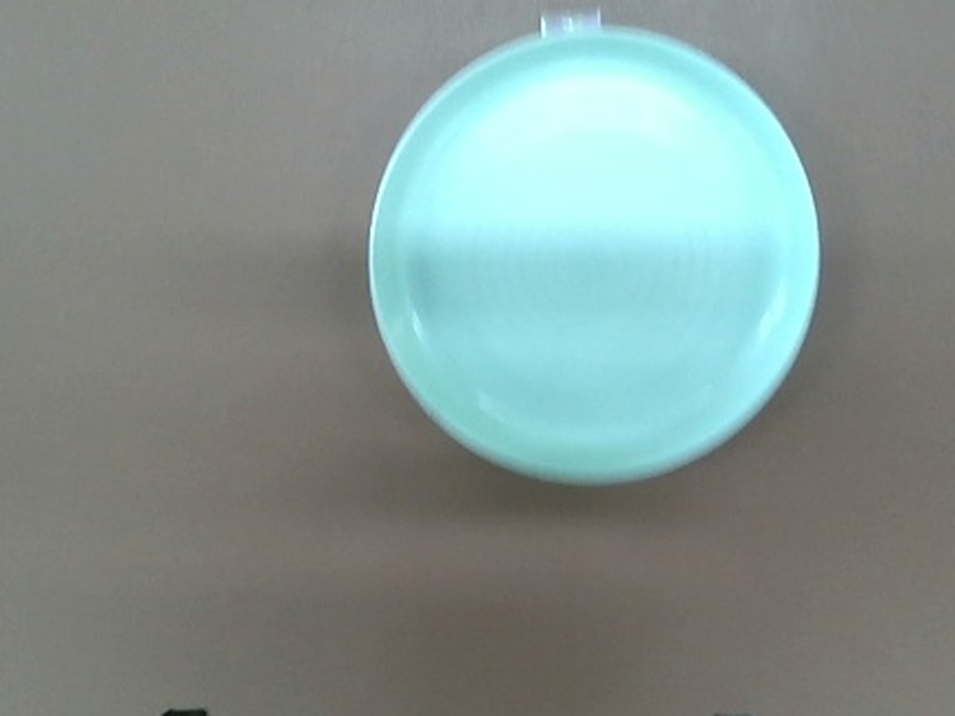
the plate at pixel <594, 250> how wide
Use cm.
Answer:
18.6 centimeters.
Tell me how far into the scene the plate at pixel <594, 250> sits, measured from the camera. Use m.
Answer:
0.361 meters.
